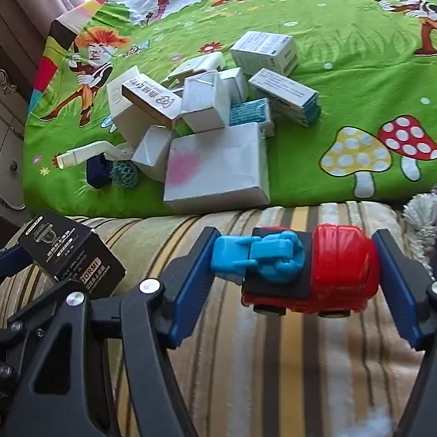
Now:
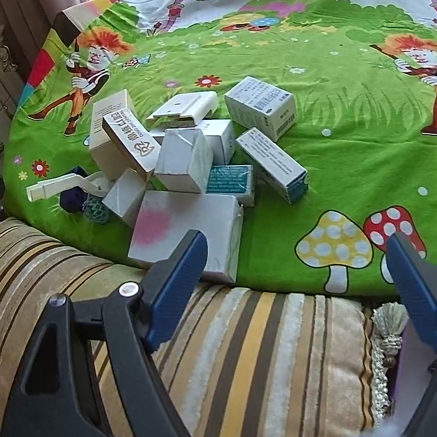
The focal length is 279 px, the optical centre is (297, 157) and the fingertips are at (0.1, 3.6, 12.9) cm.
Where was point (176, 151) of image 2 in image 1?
[198, 93]
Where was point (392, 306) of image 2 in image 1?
[423, 197]
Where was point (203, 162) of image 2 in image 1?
[223, 101]
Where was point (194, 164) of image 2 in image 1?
[217, 100]
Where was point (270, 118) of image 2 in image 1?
[276, 58]
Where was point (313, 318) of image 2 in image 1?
[349, 216]
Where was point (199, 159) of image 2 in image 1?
[219, 98]
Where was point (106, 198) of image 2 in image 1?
[133, 157]
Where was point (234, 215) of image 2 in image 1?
[259, 138]
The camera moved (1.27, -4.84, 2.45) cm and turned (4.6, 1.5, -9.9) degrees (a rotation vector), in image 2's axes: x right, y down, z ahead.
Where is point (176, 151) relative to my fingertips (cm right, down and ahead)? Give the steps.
Same point in image 1: (198, 93)
Lens distortion: too large to triangulate
Depth by eye ≈ 20.7 cm
Right of the camera ≈ -9.6 cm
Down from the camera ≈ -0.5 cm
From the fingertips = (right, down, depth) - fingertips = (-9.6, -0.5, 20.7) - (0.1, 3.6, 12.9) = (-9.7, -4.1, 7.8) cm
Between the fingers? no
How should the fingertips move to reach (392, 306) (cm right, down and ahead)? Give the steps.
Same point in image 1: (423, 197)
Lens distortion: too large to triangulate
Depth by eye ≈ 18.0 cm
Right of the camera ≈ 7.2 cm
Down from the camera ≈ 11.3 cm
From the fingertips = (right, down, depth) - fingertips = (7.2, 11.3, 18.0) - (0.1, 3.6, 12.9) = (7.1, 7.7, 5.1) cm
Between the fingers? no
